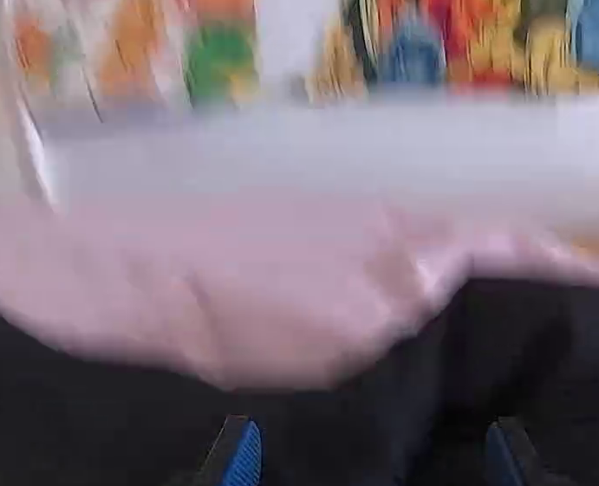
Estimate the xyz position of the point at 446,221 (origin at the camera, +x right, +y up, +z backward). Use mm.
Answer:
(93, 15, -332)

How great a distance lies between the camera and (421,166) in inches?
15.30

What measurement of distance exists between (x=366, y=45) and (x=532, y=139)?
13.6 centimetres

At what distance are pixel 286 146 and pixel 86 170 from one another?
8.75 inches

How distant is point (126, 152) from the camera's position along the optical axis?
0.48m

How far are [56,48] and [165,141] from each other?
15.5 centimetres

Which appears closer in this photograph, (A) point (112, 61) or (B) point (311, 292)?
(B) point (311, 292)

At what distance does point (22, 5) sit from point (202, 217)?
1.024 ft

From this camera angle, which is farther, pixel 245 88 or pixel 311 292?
pixel 245 88

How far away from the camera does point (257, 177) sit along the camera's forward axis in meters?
0.44

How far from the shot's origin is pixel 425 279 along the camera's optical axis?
0.950ft

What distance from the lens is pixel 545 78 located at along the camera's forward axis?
32.7 cm

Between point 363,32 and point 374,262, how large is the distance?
0.555ft

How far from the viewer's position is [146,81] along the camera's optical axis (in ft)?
1.43

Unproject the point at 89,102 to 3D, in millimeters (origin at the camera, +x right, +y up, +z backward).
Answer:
(-200, 134, -468)

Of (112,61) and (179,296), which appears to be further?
(112,61)

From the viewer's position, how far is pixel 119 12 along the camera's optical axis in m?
0.42

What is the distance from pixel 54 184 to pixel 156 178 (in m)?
0.15

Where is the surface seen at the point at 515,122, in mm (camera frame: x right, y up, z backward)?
(149, 87, -348)

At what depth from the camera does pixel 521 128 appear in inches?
13.70

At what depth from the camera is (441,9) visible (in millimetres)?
333
